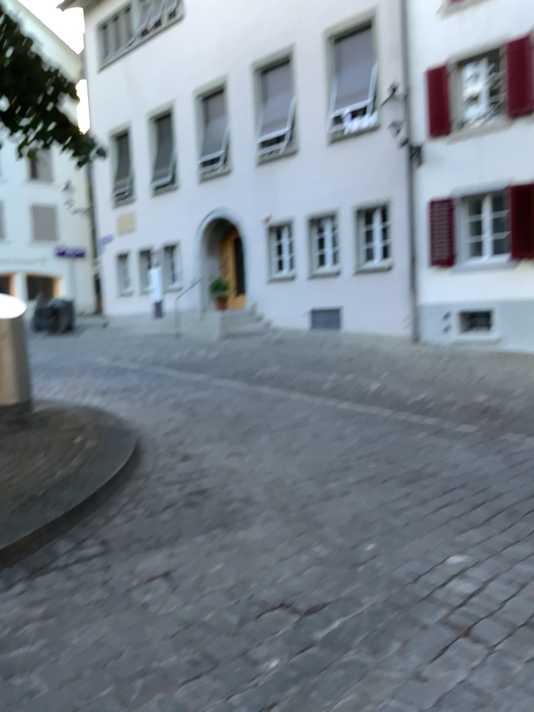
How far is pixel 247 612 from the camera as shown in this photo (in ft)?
7.72

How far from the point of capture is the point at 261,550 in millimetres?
2883

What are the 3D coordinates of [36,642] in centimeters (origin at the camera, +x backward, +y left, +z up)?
(-213, 82, -104)

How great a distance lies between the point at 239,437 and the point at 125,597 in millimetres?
2584

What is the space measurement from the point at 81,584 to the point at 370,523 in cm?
154

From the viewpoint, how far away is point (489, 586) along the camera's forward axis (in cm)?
262

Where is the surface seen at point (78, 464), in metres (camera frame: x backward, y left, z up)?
(-3.85, 1.21, -0.75)

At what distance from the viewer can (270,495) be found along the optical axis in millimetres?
3637

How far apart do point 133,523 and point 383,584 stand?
1327mm

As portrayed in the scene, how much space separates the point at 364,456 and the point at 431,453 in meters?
0.57

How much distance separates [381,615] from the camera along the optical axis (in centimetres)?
236

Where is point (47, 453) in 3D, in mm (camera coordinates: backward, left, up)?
(-4152, 1513, -728)

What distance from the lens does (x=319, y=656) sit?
2.10 metres

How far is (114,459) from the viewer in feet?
13.2

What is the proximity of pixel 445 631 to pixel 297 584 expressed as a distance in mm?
628

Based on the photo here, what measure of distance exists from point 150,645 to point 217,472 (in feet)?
6.28

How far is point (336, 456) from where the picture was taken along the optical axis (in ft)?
14.9

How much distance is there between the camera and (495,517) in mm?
3428
